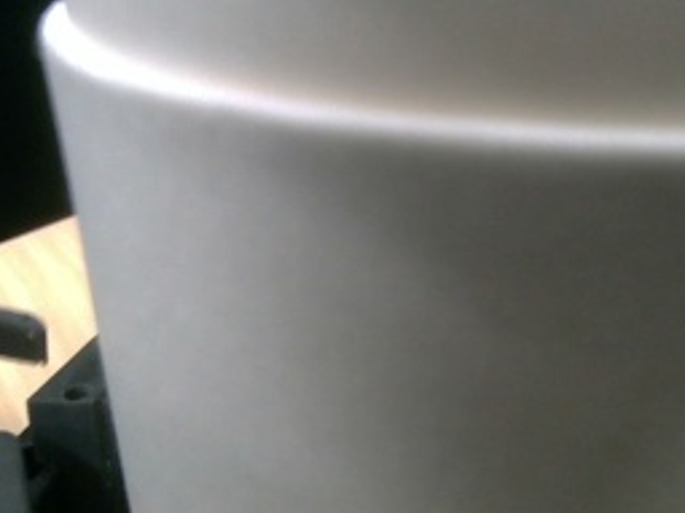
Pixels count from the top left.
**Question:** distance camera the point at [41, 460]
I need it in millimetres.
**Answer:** 75 mm

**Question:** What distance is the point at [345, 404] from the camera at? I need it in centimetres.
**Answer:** 5.0 cm

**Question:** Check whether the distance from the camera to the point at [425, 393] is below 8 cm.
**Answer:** yes

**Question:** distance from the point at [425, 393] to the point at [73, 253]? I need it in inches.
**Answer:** 18.8 in

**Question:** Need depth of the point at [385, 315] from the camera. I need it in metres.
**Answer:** 0.046 m

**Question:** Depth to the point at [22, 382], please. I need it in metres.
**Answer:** 0.352 m

